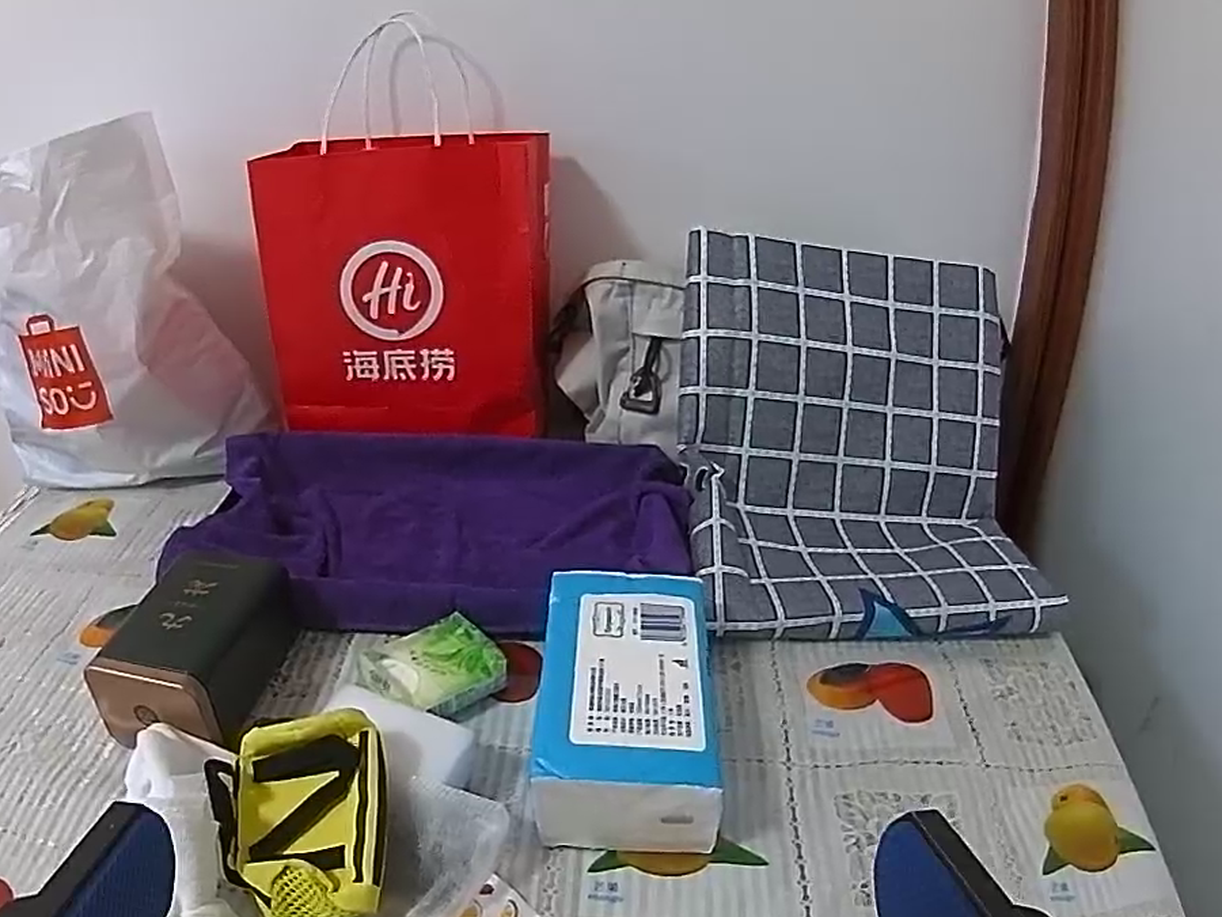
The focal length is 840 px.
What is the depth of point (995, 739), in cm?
44.6
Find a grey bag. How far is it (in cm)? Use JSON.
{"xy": [617, 333], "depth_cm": 66.9}
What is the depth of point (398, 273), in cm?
63.5
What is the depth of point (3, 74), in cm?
63.3
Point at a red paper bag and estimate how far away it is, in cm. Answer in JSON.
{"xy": [406, 272], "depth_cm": 63.3}
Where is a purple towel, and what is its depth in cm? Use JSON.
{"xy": [383, 529], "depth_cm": 63.0}
